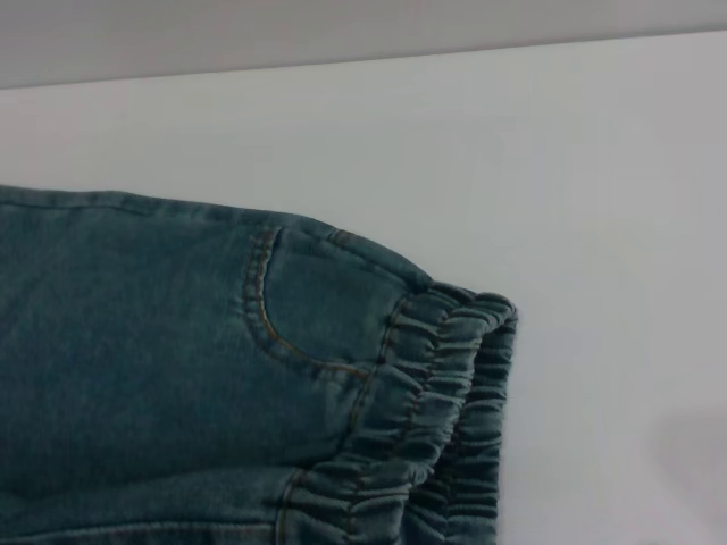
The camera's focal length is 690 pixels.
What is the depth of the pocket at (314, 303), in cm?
34.5
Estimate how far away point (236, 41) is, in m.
0.438
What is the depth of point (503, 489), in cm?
27.7
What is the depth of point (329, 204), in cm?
37.7
